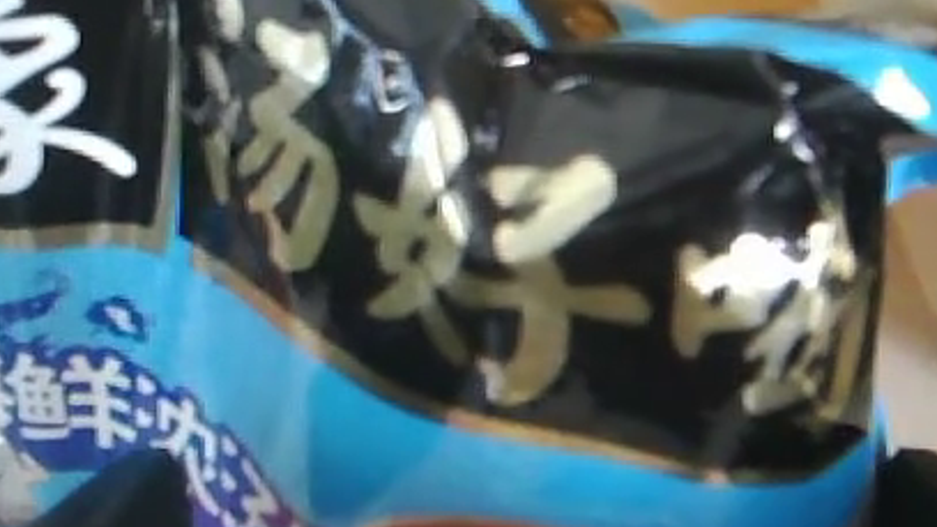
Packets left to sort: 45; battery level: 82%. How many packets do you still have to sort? You still have 45 packets left to sort.
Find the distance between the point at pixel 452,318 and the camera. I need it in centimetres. About 9.7cm.
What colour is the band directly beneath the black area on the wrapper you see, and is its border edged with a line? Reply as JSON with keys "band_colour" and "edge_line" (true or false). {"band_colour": "blue", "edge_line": true}
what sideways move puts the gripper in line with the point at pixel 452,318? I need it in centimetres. Left by 0.7cm.
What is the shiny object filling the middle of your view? A plastic food packet
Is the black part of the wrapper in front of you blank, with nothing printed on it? No, it isn't.
